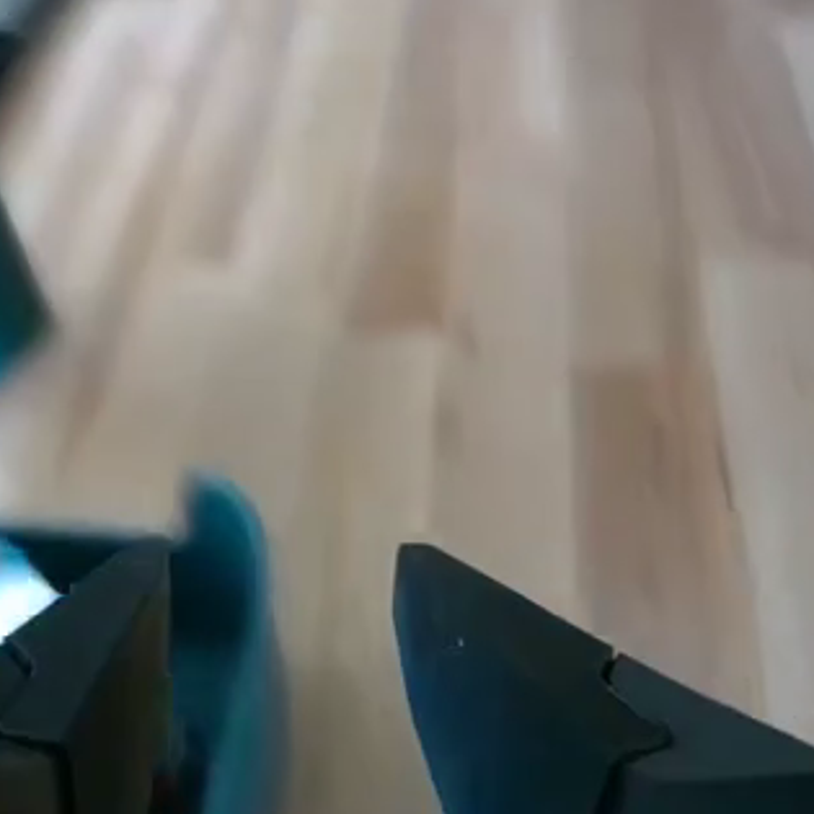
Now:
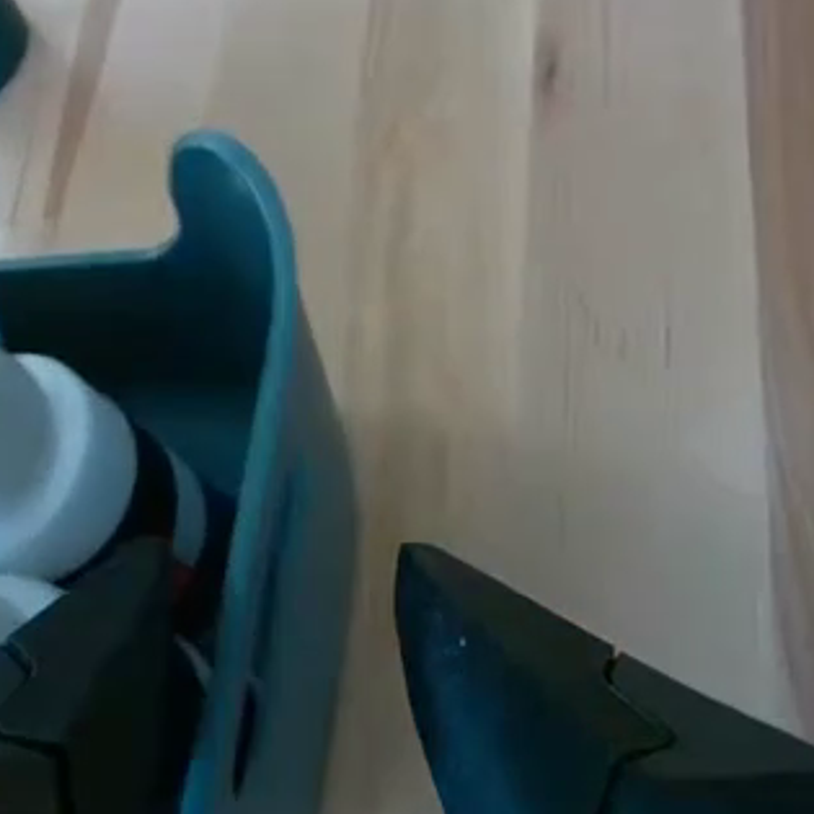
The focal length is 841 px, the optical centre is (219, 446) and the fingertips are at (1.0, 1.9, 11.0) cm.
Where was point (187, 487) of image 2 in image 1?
[175, 717]
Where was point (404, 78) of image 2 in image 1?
[343, 413]
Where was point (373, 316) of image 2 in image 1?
[312, 599]
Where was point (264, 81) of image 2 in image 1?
[242, 403]
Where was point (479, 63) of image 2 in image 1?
[397, 412]
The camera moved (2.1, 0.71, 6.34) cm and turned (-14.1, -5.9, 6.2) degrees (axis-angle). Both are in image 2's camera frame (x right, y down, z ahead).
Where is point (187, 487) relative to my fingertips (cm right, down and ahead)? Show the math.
Same point in image 1: (175, 717)
Lens distortion: small
With the camera's turn undone = (175, 717) rotated by (14.1, 5.9, -6.2) degrees = (279, 500)
Parallax in x = 279 - 187 = 92 px
Pixels from centre = 279 - 219 = 60 px
Depth = (focal length * move right - pixels from centre * move ahead) / parallax = (841 * 2.1 - 60 * 6.34) / 92 = (1766.1 - 380.4) / 92 = 1385.7 / 92 = 15.1 cm
Right of the camera = (x - centre x) * depth / focal length = (187 - 219) * 15.1 / 841 = -0.6 cm
Down from the camera = (y - centre y) * depth / focal length = (487 - 446) * 15.1 / 841 = 0.7 cm
Offset = (right, down, depth) - fingertips = (-0.6, 0.7, 15.1) - (1.0, 1.9, 11.0) = (-1.6, -1.2, 4.1) cm
Between the fingers? no
